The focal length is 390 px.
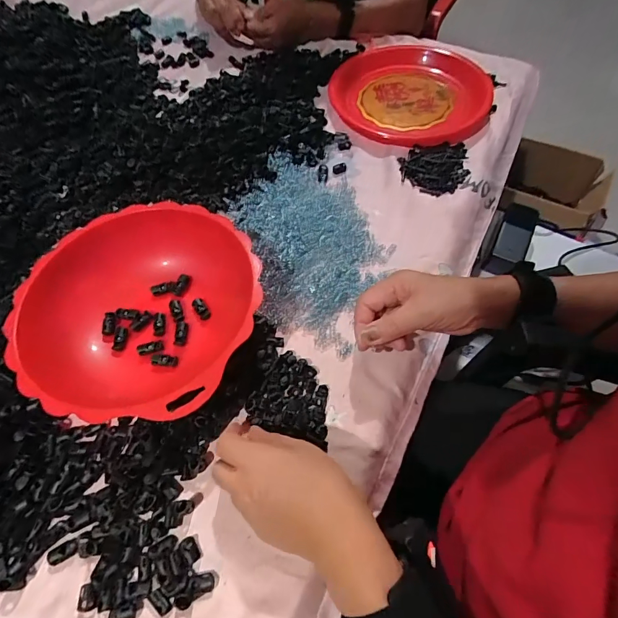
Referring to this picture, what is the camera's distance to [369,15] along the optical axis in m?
0.780

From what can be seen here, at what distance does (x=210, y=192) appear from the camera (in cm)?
55.2

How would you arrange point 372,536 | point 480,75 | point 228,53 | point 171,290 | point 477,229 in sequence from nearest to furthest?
point 372,536 → point 171,290 → point 477,229 → point 480,75 → point 228,53

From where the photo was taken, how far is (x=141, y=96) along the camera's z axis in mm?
681

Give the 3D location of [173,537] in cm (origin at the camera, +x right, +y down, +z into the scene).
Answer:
(-12.0, 20.2, 34.6)

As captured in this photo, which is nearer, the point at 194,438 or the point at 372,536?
the point at 372,536

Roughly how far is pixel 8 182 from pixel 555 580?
0.757 meters

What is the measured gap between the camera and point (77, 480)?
0.367m

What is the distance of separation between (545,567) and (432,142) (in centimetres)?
54.6

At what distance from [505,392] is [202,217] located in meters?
0.444

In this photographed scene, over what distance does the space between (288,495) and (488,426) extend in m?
0.267

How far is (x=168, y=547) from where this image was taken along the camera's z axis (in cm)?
34.1

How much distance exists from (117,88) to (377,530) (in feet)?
2.540

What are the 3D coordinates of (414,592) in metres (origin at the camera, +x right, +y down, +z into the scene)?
(0.073, 0.197, 0.272)

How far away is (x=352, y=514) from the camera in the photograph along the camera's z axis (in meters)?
0.286

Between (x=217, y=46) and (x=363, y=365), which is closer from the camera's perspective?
(x=363, y=365)

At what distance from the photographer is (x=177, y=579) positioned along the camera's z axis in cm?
32.7

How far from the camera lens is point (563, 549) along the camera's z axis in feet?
0.989

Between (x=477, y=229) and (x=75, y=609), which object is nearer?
(x=75, y=609)

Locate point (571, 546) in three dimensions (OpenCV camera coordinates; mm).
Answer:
(199, 181, 297)

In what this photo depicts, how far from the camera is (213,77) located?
2.340 ft

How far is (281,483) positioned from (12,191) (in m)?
0.544

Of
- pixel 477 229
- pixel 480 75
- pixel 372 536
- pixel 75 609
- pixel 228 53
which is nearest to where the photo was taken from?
pixel 372 536
